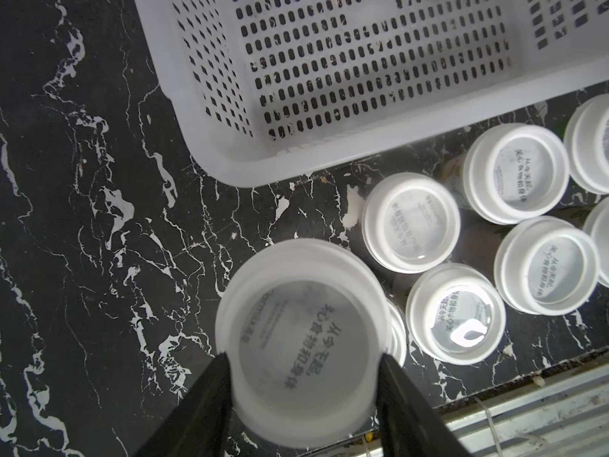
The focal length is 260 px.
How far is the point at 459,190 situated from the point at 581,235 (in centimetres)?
8.4

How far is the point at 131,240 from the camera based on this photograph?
0.834 ft

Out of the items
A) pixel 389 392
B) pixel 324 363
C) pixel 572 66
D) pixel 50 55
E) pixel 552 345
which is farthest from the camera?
pixel 552 345

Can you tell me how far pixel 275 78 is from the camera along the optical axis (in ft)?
0.80

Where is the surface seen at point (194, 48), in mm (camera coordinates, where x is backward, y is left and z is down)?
(-162, 71, -108)

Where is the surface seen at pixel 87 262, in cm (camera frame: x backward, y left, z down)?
(-25.4, 21.5, 3.1)

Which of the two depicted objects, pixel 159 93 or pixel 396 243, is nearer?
pixel 396 243

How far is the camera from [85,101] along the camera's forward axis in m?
0.24

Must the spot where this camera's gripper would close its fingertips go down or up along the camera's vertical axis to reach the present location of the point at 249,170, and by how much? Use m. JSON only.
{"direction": "up", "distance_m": 0.080}

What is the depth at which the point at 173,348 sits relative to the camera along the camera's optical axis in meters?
0.26

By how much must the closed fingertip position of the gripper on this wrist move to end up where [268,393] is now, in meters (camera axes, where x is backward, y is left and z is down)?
(-0.001, 0.014, 0.010)

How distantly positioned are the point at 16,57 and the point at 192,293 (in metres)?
0.27

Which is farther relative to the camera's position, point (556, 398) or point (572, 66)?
point (556, 398)

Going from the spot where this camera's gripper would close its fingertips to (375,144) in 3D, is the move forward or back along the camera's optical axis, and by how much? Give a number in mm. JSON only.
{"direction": "forward", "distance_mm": 57}

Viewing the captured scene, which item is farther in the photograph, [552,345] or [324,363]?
[552,345]

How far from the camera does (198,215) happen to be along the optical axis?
25.4 centimetres

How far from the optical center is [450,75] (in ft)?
0.81

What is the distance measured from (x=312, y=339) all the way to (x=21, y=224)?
320 millimetres

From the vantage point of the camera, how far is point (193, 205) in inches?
9.98

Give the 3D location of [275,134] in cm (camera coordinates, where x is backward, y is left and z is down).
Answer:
(-24.4, 2.8, -8.5)

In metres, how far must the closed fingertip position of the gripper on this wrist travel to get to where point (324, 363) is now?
0.009

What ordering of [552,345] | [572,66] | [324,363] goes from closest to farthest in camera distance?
[324,363] < [572,66] < [552,345]

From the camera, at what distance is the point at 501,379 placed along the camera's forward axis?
0.28 metres

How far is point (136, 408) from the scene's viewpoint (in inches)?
10.53

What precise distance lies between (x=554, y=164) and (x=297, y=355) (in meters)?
0.23

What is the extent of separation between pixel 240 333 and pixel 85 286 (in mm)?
251

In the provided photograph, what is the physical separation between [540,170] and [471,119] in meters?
0.09
